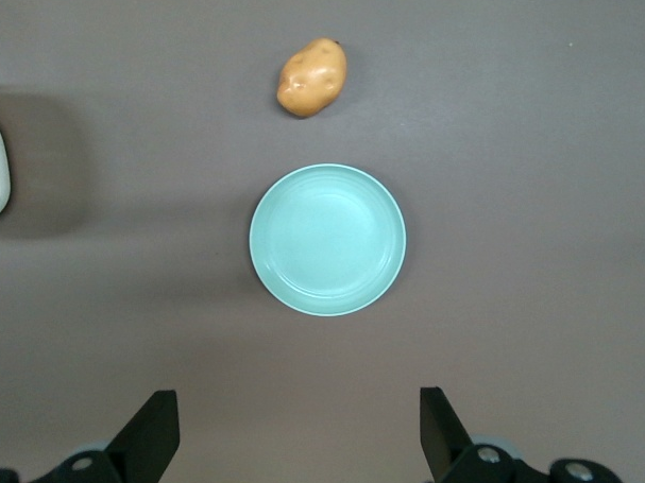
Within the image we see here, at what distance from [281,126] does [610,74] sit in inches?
16.20

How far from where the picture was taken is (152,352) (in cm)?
56.2

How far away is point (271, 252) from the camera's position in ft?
1.72

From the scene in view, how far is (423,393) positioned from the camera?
0.13 metres

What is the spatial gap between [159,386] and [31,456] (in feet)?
0.73

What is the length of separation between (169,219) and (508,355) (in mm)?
497

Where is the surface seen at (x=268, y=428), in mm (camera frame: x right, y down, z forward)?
(-78, 270, 588)

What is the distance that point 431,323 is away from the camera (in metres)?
0.56

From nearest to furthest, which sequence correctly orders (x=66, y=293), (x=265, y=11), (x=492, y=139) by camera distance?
(x=265, y=11)
(x=492, y=139)
(x=66, y=293)

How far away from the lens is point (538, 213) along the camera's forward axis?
52.9 cm

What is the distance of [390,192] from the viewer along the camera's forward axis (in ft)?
1.71

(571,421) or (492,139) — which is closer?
(492,139)

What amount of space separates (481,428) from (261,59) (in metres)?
0.59

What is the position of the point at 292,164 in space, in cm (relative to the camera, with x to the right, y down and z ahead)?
(-3.7, -9.7, 51.4)

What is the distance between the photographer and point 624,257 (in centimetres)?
54.3

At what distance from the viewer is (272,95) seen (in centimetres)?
49.7

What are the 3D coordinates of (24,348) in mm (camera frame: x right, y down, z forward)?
(-406, 147, 558)

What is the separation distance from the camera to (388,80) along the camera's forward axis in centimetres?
49.5

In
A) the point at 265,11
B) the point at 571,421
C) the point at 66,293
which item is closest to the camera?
the point at 265,11

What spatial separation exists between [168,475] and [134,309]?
26.1 centimetres

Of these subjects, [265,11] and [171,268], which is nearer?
[265,11]

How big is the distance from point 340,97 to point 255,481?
0.56 m

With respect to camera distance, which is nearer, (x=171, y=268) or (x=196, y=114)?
(x=196, y=114)
